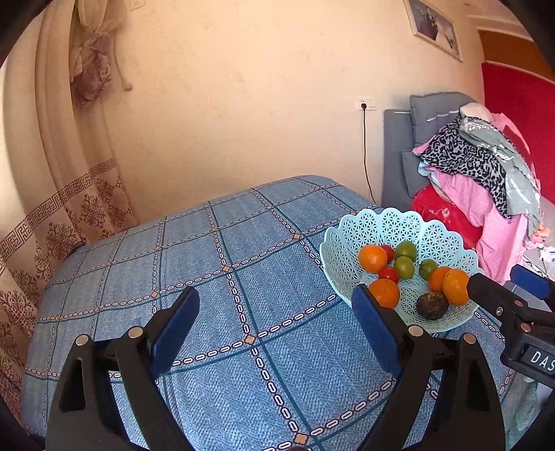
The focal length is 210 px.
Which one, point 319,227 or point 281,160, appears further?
point 281,160

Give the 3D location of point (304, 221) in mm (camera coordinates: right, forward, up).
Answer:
(53, 384, 15)

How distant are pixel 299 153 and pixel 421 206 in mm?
868

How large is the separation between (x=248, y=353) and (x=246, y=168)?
1041 millimetres

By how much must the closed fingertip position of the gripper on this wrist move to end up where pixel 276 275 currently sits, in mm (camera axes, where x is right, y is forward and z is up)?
(2, 165, -30)

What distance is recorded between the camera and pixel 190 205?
1.122 m

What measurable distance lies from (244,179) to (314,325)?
3.376 ft

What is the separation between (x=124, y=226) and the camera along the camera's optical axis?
95.7 centimetres

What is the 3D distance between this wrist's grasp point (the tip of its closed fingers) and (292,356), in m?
0.121

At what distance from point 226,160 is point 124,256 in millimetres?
819

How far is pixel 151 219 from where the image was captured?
1075mm

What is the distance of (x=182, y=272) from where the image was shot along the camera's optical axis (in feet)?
1.058

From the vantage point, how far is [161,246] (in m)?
0.394

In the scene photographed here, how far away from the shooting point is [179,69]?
75.5 centimetres

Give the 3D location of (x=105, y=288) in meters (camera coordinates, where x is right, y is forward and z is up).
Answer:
(-0.314, 0.292, -0.109)

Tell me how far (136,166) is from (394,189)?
1680mm

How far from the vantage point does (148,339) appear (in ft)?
0.211

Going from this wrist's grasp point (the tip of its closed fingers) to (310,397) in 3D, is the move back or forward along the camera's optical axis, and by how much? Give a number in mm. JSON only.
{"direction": "forward", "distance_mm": 25}

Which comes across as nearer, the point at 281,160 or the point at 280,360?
the point at 280,360

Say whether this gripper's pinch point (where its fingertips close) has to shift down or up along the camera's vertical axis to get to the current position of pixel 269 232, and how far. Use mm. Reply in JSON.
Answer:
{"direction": "up", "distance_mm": 29}

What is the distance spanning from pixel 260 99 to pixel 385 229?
3.230 feet

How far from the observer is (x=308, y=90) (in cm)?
101.1

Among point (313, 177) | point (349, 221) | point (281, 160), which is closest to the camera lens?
point (349, 221)

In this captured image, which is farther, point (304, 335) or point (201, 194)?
point (201, 194)

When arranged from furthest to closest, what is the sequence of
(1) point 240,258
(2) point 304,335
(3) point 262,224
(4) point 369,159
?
(4) point 369,159, (3) point 262,224, (1) point 240,258, (2) point 304,335

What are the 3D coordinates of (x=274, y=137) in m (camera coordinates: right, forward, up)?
(-0.005, 1.092, 0.498)

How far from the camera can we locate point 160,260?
353 mm
